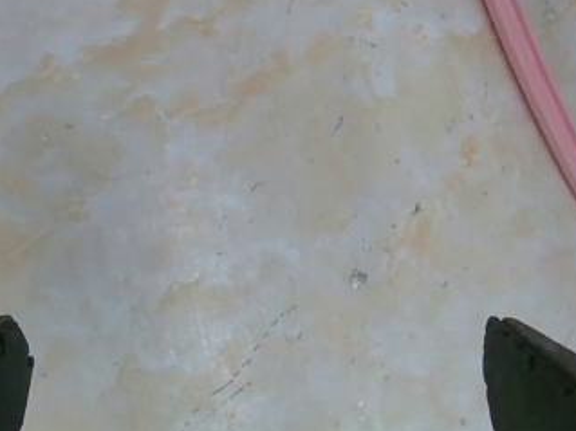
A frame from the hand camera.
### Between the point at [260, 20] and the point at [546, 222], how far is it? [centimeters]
approx. 17.7 cm

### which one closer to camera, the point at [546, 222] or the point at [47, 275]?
the point at [47, 275]

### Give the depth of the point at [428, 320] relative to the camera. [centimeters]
approx. 34.9 cm

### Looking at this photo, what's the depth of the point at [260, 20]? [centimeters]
approx. 30.9 cm

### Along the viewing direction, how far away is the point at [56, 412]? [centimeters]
approx. 26.5 cm

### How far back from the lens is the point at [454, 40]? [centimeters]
approx. 36.0 cm

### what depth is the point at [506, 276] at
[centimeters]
approx. 37.4 cm

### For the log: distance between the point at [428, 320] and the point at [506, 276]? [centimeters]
approx. 5.1 cm

